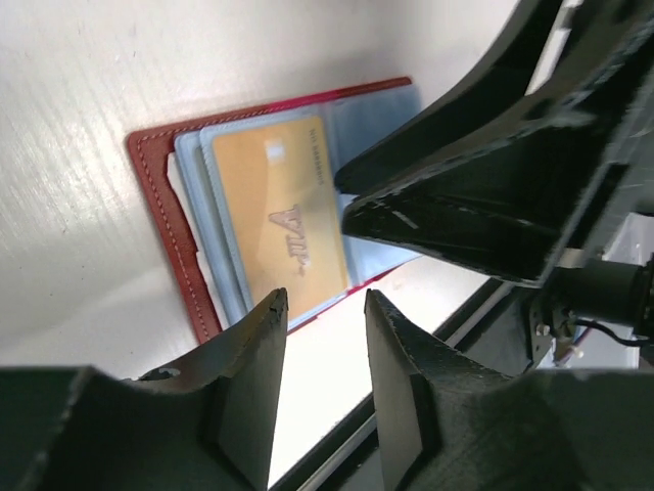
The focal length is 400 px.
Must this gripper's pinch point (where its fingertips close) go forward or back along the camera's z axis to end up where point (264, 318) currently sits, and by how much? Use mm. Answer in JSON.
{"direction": "back", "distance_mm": 39}

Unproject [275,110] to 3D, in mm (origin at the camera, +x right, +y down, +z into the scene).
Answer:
(-23, -61, 173)

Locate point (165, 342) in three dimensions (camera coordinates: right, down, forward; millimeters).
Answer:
(-64, 35, 156)

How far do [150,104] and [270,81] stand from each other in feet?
0.17

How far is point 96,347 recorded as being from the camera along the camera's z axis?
0.457 ft

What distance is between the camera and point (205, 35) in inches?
5.90

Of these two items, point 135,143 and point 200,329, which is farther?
point 200,329

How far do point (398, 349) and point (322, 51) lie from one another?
15.2cm

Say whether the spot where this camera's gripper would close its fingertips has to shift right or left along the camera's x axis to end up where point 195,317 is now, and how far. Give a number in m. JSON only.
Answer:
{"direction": "left", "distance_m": 0.052}

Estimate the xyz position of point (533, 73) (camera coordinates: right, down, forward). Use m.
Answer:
(0.089, -0.077, 0.172)

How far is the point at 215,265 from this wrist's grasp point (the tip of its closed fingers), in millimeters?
48

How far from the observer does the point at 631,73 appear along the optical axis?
0.12 m

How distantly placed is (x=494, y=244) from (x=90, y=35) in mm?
160

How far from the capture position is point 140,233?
0.14 meters

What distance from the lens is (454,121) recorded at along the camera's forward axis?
7.13 inches

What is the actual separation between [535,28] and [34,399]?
0.20 m

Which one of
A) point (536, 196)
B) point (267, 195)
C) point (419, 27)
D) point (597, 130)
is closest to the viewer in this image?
point (597, 130)

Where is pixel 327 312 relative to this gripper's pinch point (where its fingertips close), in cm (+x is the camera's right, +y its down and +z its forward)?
(0.1, 1.5, 6.2)

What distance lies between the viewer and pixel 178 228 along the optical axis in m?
0.15

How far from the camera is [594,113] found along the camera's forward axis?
12.3 cm

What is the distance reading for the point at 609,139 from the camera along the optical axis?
0.408 ft

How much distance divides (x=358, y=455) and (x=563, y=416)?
0.800 ft

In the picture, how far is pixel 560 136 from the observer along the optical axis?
0.14m

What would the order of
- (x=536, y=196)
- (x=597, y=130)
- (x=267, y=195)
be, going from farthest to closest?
(x=267, y=195), (x=536, y=196), (x=597, y=130)

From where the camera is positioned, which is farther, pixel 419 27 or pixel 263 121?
pixel 419 27

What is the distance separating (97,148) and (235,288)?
73mm

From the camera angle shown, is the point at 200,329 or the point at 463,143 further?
the point at 200,329
